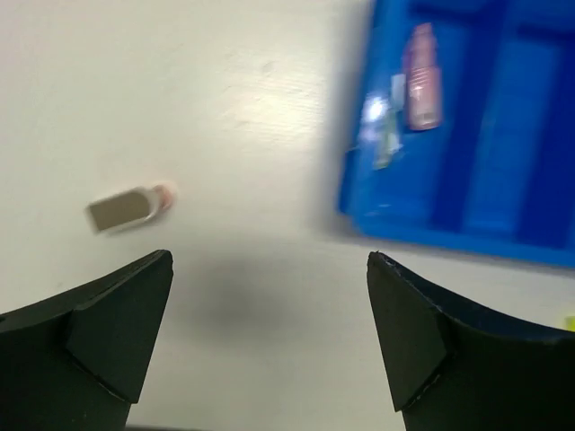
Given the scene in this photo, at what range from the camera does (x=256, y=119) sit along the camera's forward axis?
300 mm

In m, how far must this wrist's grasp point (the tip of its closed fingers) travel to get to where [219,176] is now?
0.172

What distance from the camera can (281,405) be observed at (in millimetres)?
337

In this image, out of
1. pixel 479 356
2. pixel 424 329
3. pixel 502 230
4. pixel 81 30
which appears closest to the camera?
pixel 479 356

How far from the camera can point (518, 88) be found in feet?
0.979

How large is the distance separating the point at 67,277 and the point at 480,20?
41.6 centimetres

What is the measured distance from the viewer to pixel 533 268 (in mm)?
326

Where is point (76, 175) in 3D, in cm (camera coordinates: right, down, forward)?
(-17.6, -3.7, 30.2)

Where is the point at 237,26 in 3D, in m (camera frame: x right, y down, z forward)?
(-0.036, -0.159, 0.289)

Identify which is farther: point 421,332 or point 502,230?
point 502,230

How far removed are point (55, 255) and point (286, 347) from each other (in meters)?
0.225

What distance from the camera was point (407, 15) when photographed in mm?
288

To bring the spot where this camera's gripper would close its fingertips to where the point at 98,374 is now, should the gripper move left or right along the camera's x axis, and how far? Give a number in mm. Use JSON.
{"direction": "left", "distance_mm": 43}

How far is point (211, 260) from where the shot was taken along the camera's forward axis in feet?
1.036

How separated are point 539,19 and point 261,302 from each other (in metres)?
0.328

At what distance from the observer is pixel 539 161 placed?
30.8 centimetres

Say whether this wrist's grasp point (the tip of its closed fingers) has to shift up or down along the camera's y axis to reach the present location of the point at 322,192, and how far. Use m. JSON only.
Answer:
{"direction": "up", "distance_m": 0.040}

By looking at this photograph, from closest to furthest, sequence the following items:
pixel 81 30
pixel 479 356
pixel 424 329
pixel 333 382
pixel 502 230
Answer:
pixel 479 356, pixel 424 329, pixel 81 30, pixel 502 230, pixel 333 382

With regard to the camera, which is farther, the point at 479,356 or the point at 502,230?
the point at 502,230

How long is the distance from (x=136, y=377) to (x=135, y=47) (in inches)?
10.66

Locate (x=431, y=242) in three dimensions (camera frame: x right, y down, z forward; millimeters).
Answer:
(100, 16, 232)

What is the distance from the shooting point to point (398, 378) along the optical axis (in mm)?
109

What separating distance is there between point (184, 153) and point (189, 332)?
162 millimetres

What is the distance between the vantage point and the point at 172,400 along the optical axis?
33.3 cm

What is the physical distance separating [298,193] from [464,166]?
0.449 feet

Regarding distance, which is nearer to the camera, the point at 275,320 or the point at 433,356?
the point at 433,356

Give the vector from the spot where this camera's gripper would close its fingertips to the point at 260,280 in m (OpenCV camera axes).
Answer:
(-0.012, 0.039, 0.170)
